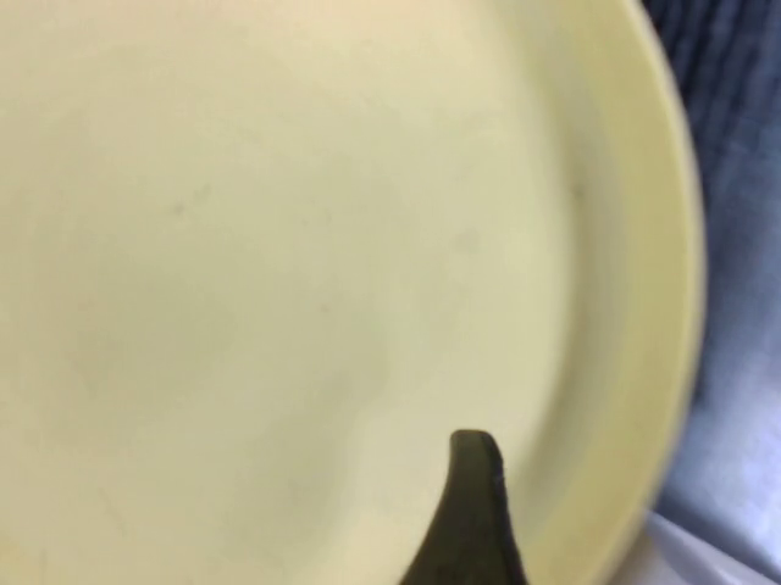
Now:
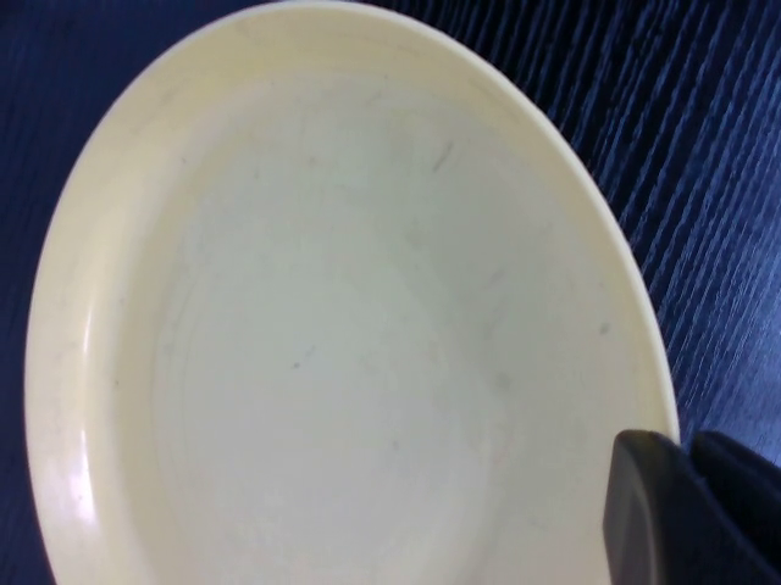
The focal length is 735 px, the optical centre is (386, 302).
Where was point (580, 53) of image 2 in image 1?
out of view
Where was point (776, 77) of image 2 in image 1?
out of view
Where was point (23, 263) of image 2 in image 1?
out of view
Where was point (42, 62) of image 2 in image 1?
out of view
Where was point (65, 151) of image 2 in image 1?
out of view
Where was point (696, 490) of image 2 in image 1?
on the gripper
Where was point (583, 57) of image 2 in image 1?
out of view
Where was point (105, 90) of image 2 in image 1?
out of view
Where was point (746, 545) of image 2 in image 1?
on the gripper
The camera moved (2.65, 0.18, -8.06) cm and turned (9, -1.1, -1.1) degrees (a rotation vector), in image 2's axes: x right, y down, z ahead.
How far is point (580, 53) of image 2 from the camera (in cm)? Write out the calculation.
Match in image 1: out of view, so can't triangulate
Estimated depth: about 21.6 cm
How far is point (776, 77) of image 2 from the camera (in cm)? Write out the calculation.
Match in image 1: out of view, so can't triangulate
Estimated depth: about 21.0 cm
